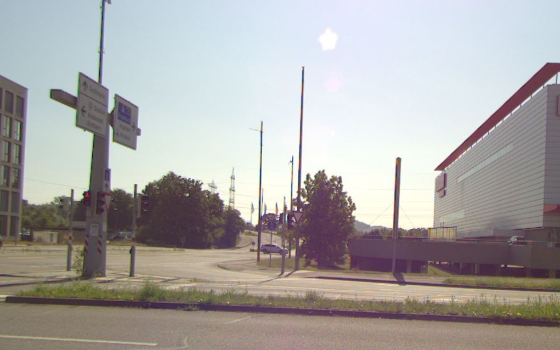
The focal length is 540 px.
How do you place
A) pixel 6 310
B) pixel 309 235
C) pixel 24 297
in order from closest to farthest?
pixel 6 310
pixel 24 297
pixel 309 235

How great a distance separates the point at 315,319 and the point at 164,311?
9.08ft

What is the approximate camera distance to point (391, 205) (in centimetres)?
2871

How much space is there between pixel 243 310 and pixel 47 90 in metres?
11.5

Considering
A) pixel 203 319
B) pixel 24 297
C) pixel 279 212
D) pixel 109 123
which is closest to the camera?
pixel 203 319

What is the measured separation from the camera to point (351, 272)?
25824 mm

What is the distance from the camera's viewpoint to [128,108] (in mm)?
22773

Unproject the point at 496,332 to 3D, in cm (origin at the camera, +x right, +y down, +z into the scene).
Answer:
(343, 239, 814)

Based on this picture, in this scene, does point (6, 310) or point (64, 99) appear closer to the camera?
point (6, 310)

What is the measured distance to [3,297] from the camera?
36.6ft

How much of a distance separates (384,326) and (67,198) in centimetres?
1930

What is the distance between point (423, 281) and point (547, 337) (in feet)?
51.1

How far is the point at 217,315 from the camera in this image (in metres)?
9.31

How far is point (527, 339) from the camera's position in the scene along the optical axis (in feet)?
25.3

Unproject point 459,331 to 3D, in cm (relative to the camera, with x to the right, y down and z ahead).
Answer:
(285, 238, 819)

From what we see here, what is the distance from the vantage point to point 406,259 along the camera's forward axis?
3818 cm

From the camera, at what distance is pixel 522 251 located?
32.2 meters

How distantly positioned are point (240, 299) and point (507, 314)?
5095mm

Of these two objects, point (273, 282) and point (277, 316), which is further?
point (273, 282)

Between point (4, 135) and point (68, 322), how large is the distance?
8410 centimetres

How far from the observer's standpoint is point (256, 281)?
18581mm

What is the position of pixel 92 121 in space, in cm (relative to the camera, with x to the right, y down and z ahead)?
(-659, -178, 2004)

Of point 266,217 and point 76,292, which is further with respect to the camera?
point 266,217
